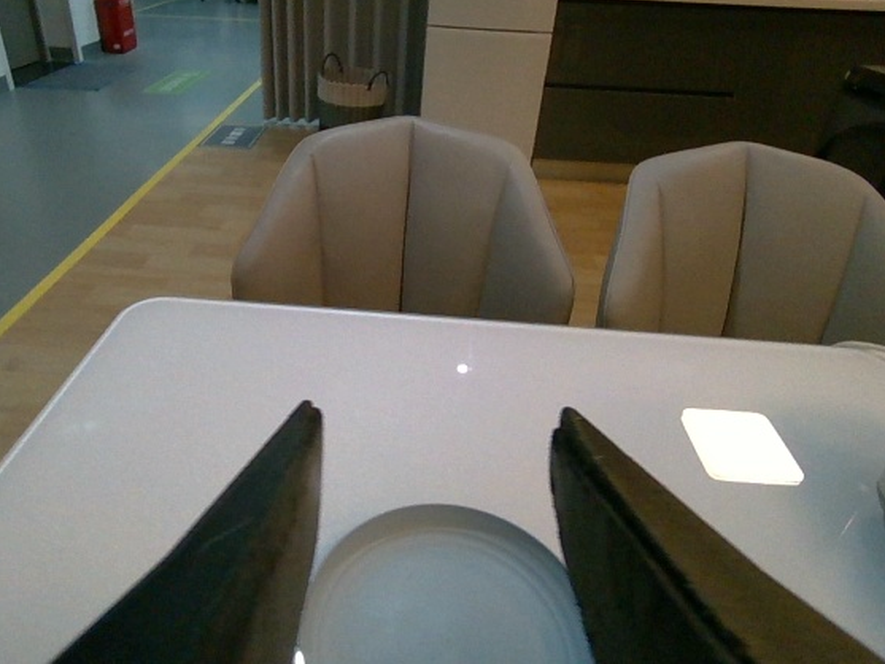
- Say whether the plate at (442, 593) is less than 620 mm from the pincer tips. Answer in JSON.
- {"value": true}
